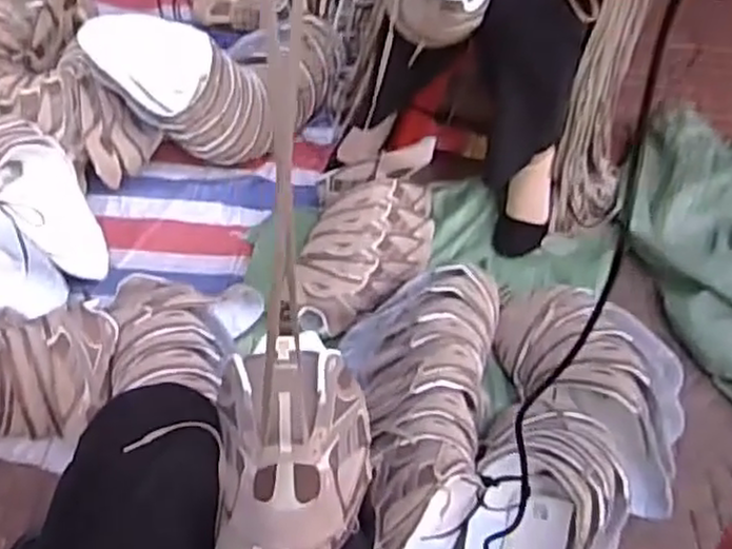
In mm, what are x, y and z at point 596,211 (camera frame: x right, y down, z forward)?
(408, -108, 1464)

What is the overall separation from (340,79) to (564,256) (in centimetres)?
55.8

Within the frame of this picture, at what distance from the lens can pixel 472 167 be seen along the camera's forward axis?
155.4cm

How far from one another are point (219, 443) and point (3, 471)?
0.449 meters

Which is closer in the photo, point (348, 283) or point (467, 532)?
point (467, 532)

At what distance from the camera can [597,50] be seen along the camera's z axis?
1.257 m

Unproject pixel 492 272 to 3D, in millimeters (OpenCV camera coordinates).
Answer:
(215, 2, 1385)

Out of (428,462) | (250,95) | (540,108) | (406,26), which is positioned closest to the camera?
(428,462)

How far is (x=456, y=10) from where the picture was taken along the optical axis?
1.028 m

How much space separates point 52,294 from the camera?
45.25 inches

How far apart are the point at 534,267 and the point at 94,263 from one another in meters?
0.773

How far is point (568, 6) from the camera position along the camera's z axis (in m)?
1.109

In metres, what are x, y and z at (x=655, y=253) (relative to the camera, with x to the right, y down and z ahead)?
(0.498, -0.029, 1.426)

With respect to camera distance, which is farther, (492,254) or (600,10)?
(492,254)

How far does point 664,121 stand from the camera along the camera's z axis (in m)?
1.571

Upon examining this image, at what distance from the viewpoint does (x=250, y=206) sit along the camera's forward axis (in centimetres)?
137.2

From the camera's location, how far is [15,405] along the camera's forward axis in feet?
3.090

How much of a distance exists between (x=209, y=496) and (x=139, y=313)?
41.6 cm

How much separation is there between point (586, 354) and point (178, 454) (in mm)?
676

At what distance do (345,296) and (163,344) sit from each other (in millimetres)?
294

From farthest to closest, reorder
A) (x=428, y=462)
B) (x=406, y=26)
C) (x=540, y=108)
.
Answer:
1. (x=540, y=108)
2. (x=406, y=26)
3. (x=428, y=462)

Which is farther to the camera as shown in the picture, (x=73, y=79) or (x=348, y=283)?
(x=73, y=79)

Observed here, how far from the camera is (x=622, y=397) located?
1.062 m
